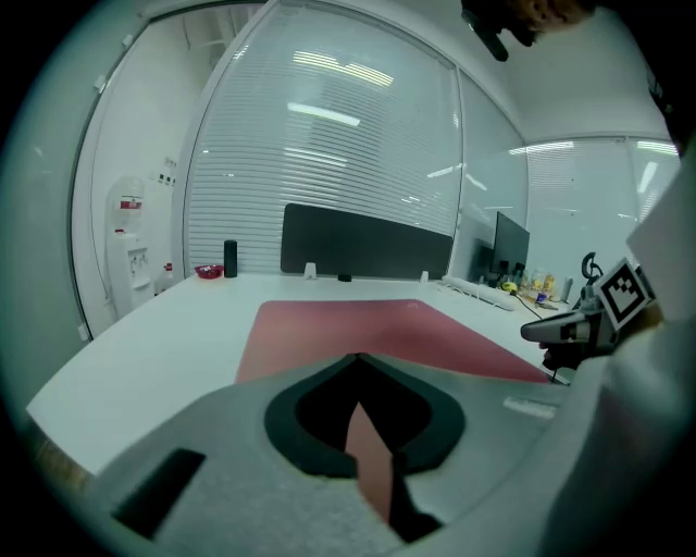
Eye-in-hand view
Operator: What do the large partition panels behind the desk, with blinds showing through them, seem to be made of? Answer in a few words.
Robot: Glass in pale frames
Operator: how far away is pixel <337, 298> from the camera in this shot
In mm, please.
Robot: 435 mm
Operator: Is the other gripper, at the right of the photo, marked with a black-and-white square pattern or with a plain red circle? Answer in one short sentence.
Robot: It is marked with a black-and-white square pattern.
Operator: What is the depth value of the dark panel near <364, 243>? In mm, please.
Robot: 613 mm
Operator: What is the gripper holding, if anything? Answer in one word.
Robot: Nothing
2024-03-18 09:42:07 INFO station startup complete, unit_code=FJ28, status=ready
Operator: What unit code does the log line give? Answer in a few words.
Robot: Unit code FJ28
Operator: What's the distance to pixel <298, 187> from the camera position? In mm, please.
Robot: 513 mm
